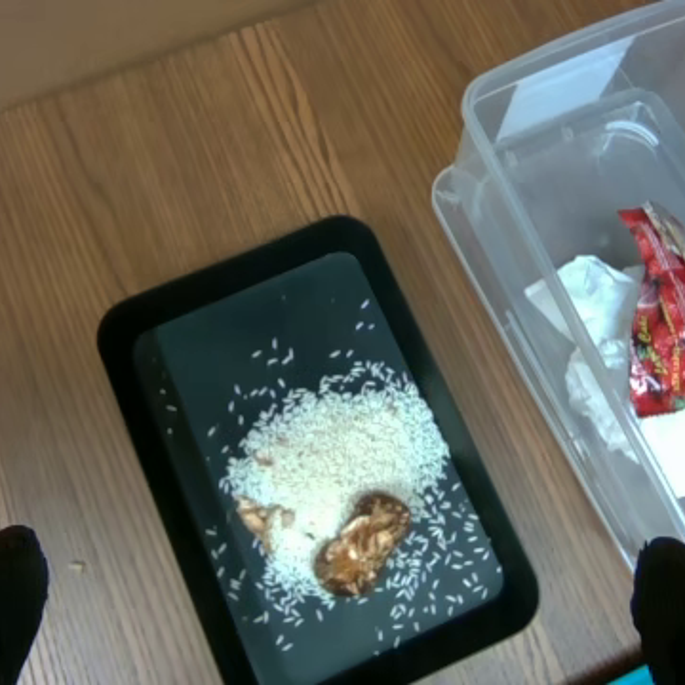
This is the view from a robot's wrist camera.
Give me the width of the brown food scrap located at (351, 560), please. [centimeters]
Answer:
Probably around 3.4 cm.
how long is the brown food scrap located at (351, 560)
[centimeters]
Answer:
close to 6.9 cm
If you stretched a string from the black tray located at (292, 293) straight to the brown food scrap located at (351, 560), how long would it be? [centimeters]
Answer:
Approximately 17.7 cm.
